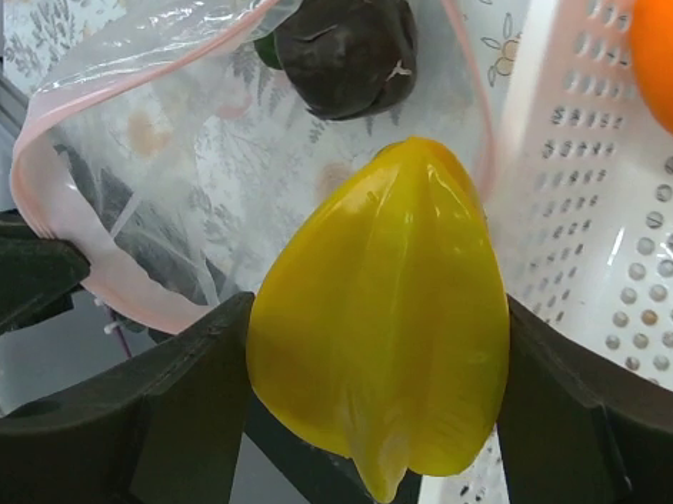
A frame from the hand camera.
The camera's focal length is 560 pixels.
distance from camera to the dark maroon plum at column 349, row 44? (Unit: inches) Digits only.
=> 8
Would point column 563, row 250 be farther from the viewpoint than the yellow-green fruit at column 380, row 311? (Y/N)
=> Y.
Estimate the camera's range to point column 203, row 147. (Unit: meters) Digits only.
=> 0.42
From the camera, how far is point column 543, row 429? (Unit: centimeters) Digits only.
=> 10
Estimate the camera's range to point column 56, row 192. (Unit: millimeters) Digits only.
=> 155
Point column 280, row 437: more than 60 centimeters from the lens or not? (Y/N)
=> N.
